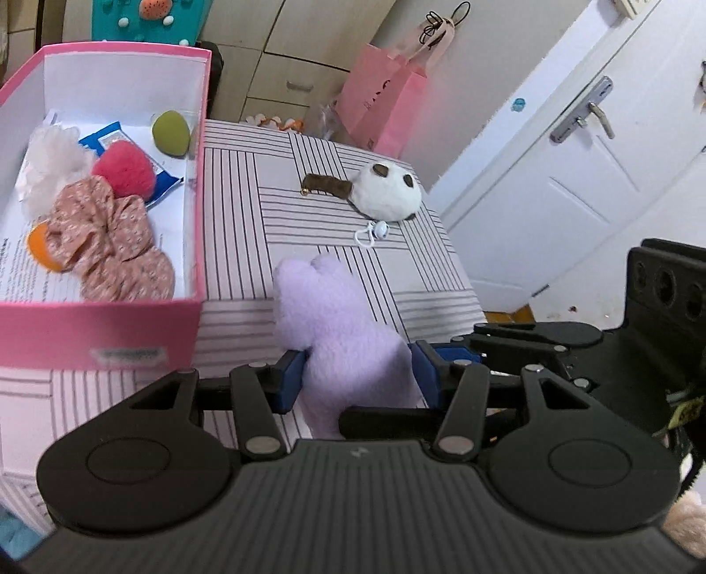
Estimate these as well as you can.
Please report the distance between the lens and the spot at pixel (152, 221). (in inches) Close to 9.8 inches.
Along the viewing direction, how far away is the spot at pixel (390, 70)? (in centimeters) 75.6 centimeters from the camera.
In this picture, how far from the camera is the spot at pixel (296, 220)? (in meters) The spot at pixel (296, 220) sits about 0.340 meters away.
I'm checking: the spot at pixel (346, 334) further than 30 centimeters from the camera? nope
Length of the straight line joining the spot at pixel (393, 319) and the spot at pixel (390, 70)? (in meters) Around 0.726 meters, point to point.
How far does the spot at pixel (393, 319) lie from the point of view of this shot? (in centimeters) The camera is 33.1 centimeters from the spot at pixel (393, 319).
